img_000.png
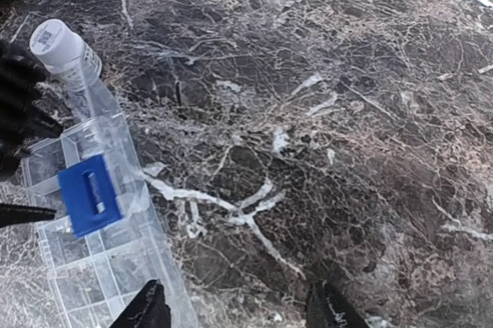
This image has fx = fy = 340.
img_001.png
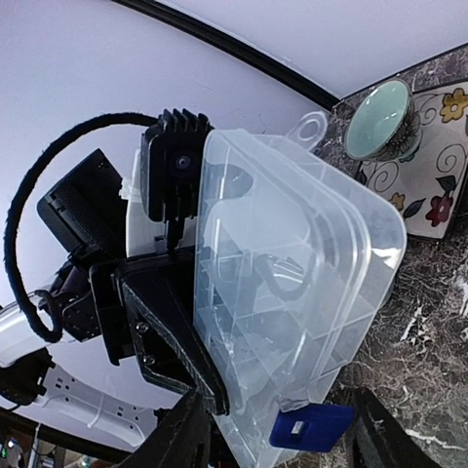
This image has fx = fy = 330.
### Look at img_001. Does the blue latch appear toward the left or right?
Right.

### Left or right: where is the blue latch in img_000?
Left.

